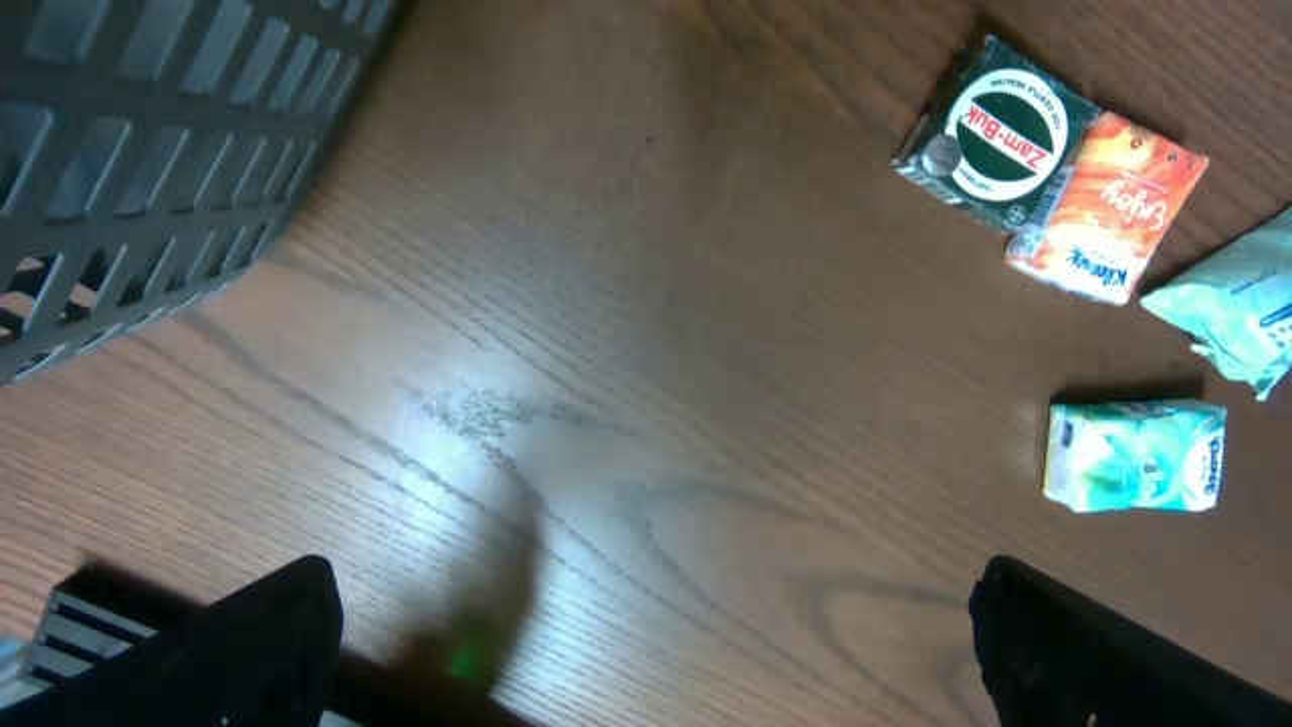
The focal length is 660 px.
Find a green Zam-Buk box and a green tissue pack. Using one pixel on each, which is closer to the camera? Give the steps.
Green Zam-Buk box: at (994, 142), depth ≈ 28.9 cm
Green tissue pack: at (1133, 453), depth ≈ 31.9 cm
Compare the depths: 28.9 < 31.9
Answer: green Zam-Buk box
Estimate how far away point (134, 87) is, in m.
0.149
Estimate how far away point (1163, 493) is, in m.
0.321
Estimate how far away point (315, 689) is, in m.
0.093
